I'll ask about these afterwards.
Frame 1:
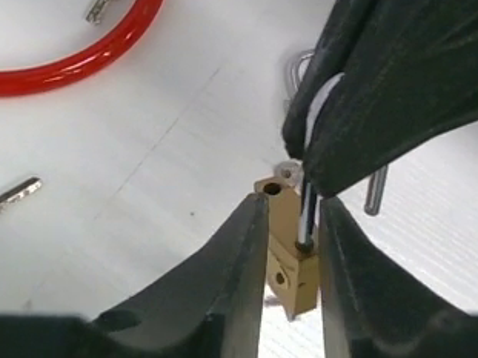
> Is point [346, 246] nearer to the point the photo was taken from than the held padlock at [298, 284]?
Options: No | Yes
Yes
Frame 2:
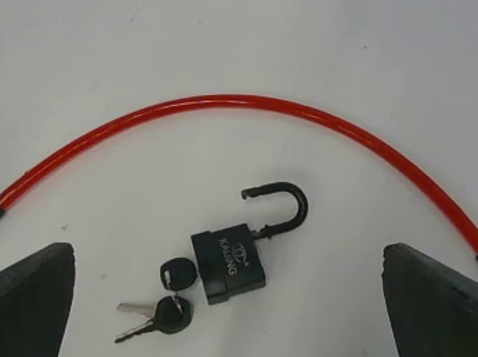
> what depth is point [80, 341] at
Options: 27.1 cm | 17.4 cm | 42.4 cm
42.4 cm
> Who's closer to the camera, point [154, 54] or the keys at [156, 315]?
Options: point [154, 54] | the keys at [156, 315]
the keys at [156, 315]
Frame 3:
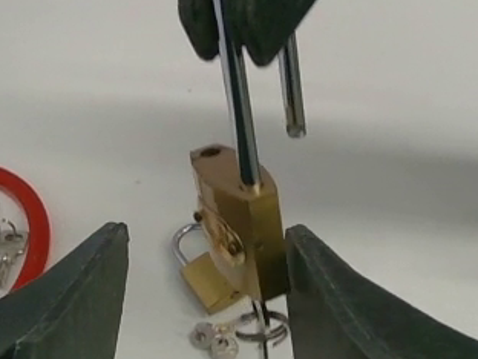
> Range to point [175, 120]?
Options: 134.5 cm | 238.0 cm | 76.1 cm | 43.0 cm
43.0 cm
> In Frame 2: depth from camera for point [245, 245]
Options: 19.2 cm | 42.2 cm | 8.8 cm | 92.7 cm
42.2 cm
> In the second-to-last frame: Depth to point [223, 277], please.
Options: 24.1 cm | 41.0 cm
41.0 cm
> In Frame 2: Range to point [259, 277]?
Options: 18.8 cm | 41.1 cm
41.1 cm
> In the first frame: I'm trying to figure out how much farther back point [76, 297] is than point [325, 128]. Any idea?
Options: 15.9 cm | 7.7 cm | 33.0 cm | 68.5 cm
15.9 cm
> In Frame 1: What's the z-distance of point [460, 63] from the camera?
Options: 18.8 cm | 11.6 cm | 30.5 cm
11.6 cm
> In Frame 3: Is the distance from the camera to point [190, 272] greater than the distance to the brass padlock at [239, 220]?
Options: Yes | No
Yes
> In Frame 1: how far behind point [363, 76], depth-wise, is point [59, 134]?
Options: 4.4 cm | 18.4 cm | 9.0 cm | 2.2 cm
18.4 cm
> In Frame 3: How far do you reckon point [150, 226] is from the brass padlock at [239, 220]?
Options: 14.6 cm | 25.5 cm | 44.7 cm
25.5 cm
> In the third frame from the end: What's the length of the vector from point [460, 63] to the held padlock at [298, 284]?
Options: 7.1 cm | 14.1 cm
7.1 cm
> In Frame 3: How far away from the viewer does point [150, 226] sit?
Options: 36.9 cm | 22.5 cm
36.9 cm
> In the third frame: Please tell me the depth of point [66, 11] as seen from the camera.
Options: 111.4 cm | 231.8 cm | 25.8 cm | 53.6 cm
53.6 cm
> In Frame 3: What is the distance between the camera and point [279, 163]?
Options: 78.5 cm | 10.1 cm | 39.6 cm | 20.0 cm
39.6 cm
